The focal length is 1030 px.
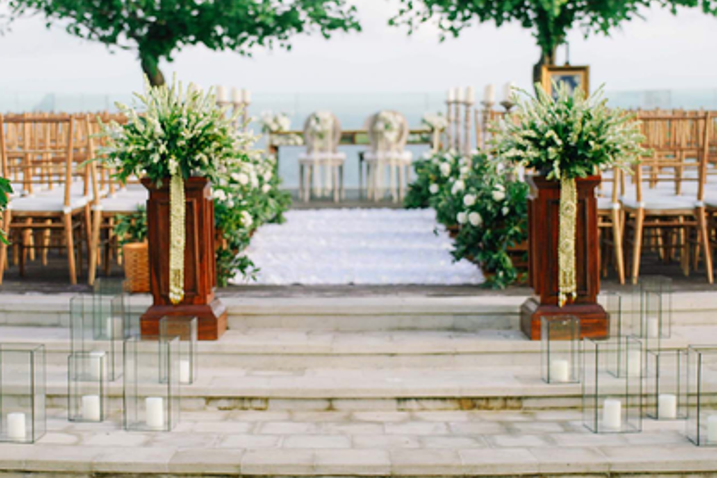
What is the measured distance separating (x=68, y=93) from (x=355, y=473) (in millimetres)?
13842

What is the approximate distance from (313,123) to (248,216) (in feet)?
21.5

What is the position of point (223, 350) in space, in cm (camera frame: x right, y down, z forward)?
(-78, 65, 599)

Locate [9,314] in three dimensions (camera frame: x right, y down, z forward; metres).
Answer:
(-2.25, 0.49, 6.59)

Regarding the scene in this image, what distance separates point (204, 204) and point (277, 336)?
929 mm

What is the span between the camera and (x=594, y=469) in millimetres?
4655

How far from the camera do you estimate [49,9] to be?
12.4 m

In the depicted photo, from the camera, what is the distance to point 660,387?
18.3 ft

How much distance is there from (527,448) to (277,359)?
172 centimetres

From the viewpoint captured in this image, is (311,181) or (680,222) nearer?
(680,222)

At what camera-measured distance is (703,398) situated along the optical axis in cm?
519

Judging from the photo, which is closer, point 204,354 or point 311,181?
point 204,354

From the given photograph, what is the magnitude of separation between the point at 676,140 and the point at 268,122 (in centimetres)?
613

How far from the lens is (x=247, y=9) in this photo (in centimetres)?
1234

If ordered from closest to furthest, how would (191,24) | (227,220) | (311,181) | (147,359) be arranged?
(147,359)
(227,220)
(191,24)
(311,181)

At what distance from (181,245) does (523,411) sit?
2.18m

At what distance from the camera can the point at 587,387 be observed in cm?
563

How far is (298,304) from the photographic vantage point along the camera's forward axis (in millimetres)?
6584

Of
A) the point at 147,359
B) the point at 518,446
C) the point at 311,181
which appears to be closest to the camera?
the point at 518,446

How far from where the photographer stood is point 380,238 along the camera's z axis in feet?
33.0

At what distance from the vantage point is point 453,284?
7.61 meters

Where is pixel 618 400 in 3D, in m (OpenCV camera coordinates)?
(1.27, 0.79, 5.18)

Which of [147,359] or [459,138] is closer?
[147,359]
